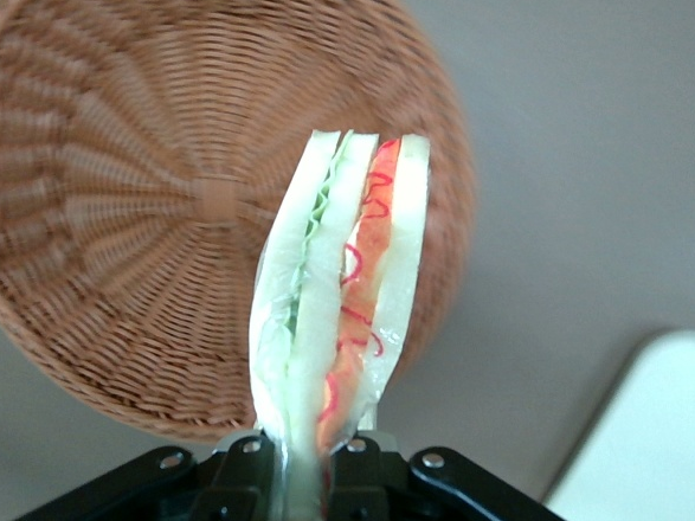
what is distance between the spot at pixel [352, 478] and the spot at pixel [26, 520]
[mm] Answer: 66 mm
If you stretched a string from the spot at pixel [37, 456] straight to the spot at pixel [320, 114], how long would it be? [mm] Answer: 334 mm
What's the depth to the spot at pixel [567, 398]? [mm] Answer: 321 mm
